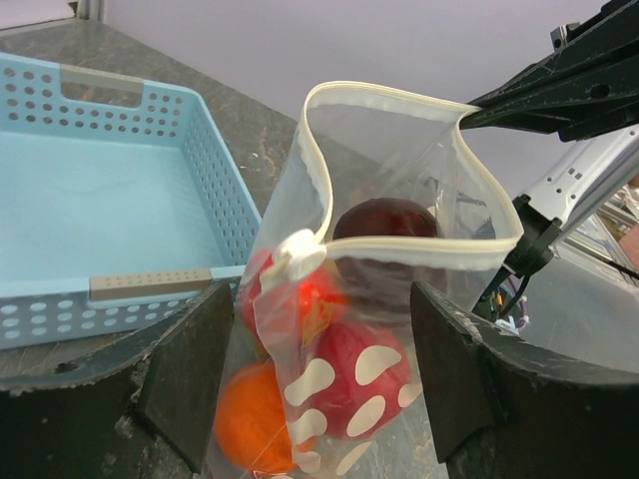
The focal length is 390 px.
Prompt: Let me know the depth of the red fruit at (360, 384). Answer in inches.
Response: 7.5 in

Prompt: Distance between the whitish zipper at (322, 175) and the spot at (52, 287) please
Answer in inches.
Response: 7.4 in

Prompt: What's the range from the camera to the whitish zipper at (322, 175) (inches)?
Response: 5.9 in

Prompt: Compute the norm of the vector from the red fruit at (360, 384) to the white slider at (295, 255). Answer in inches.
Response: 3.4 in

